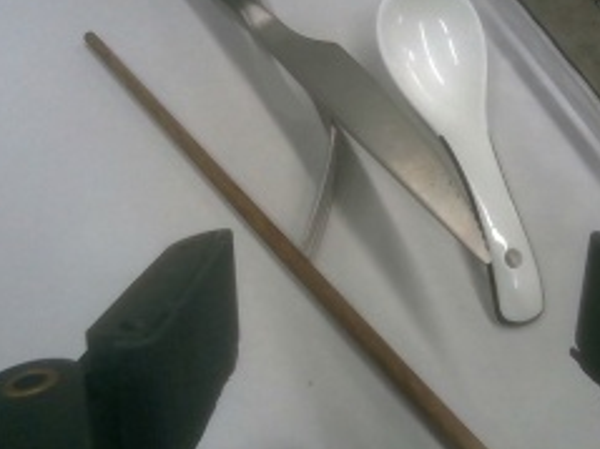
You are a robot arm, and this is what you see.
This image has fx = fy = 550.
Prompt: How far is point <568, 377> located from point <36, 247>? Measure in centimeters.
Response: They're about 17.3cm apart.

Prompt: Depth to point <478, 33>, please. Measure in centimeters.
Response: Looks like 20.5cm.

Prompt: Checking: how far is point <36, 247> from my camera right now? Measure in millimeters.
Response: I'd estimate 182mm.

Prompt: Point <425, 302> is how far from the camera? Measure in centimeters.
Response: Estimated at 17.4cm.

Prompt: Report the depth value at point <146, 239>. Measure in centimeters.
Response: 18.3cm, roughly.

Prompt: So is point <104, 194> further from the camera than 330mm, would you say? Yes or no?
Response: No.

